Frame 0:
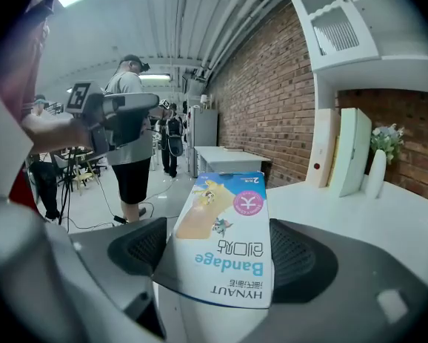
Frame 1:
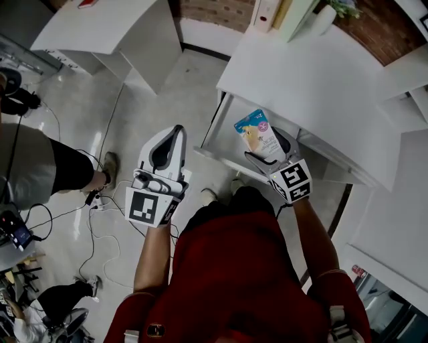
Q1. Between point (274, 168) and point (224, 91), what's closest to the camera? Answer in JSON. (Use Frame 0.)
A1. {"result": "point (274, 168)"}

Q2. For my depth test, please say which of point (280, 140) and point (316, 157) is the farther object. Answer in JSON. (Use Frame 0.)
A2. {"result": "point (280, 140)"}

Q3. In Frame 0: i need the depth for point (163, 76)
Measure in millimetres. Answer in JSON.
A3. {"result_mm": 2286}

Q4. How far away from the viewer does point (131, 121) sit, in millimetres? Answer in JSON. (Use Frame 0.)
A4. {"result_mm": 189}

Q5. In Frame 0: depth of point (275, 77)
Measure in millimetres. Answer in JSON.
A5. {"result_mm": 795}

